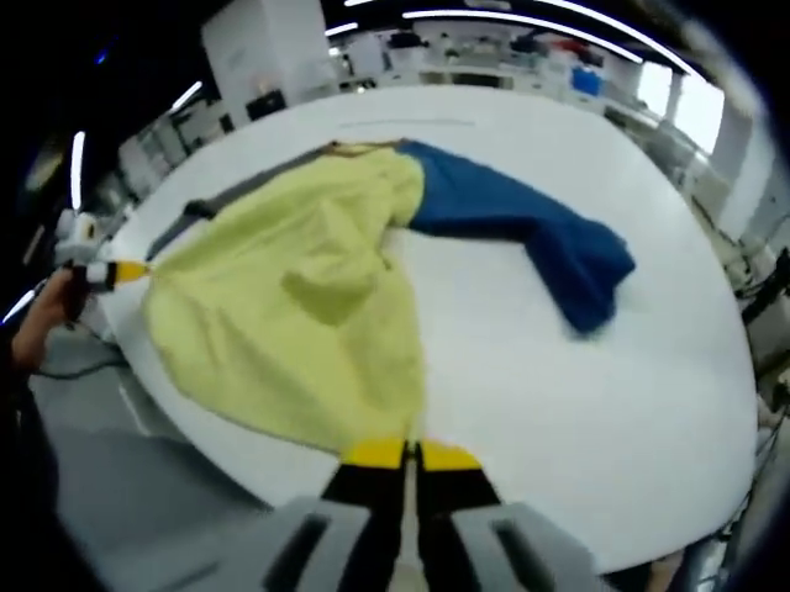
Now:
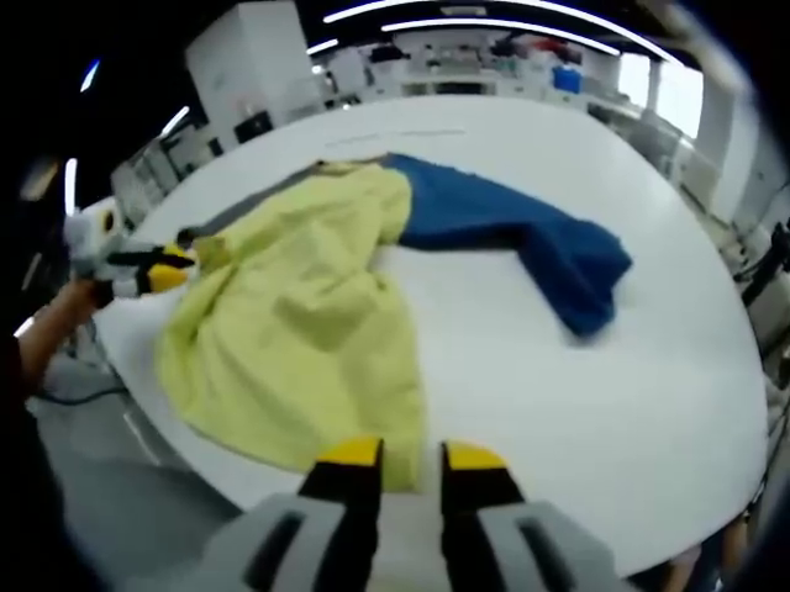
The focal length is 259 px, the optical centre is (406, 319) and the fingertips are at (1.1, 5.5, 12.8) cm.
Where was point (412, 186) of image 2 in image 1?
[425, 173]
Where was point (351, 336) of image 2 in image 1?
[355, 311]
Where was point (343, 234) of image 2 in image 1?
[354, 215]
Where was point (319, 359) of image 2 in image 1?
[322, 332]
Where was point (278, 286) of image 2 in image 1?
[286, 261]
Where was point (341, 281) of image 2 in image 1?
[349, 259]
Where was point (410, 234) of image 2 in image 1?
[420, 219]
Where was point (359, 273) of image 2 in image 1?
[367, 252]
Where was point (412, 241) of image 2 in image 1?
[422, 226]
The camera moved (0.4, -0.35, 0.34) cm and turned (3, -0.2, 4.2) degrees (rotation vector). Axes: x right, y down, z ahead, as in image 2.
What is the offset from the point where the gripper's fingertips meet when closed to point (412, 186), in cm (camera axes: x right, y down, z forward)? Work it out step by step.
In image 1: (425, 173)
Lens distortion: too large to triangulate
Depth by eye ~ 25.5 cm
Right of the camera ~ 0.7 cm
Down from the camera ~ -14.4 cm
Offset = (right, down, depth) - fingertips = (0.7, -14.4, 25.5) - (1.1, 5.5, 12.8) = (-0.4, -19.9, 12.7) cm
Would closing now pinch that exact spot? no
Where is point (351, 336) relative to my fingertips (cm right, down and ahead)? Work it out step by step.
In image 1: (355, 311)
Lens distortion: small
Without the rotation = (355, 311) rotated by (-3, 0.2, -4.2) degrees = (356, 328)
Parallax in y = 328 - 336 = -8 px, too small to triangulate
Depth by eye ~ 15.8 cm
Right of the camera = (x - centre x) * depth / focal length = (351 - 406) * 15.8 / 259 = -3.4 cm
Down from the camera = (y - centre y) * depth / focal length = (336 - 319) * 15.8 / 259 = 1.0 cm
Offset = (right, down, depth) - fingertips = (-3.4, 1.0, 15.8) - (1.1, 5.5, 12.8) = (-4.5, -4.5, 3.0) cm
Would closing now pinch that exact spot? no
